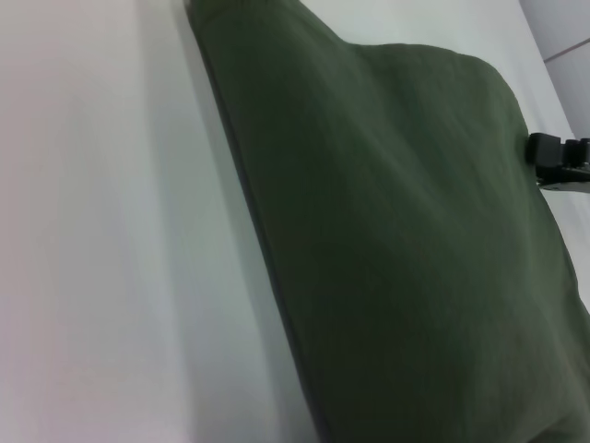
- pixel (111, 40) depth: 180 mm
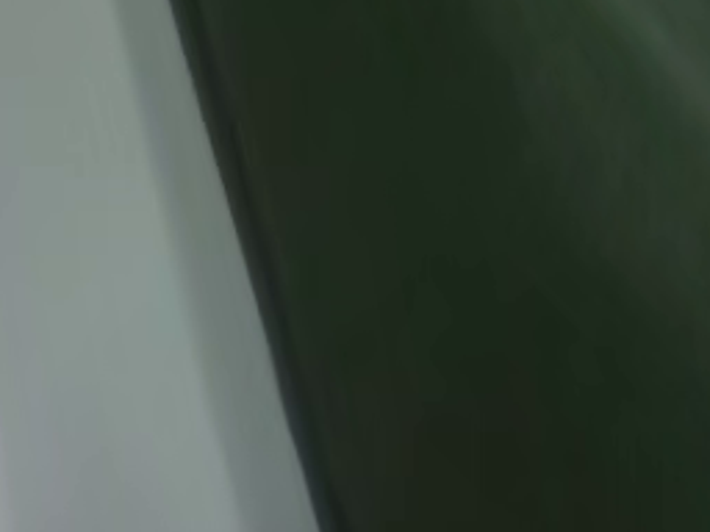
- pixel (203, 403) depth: 188 mm
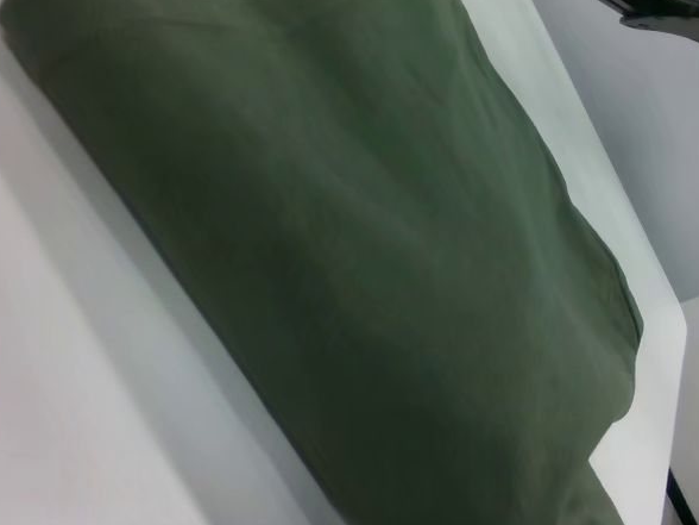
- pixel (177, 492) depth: 165 mm
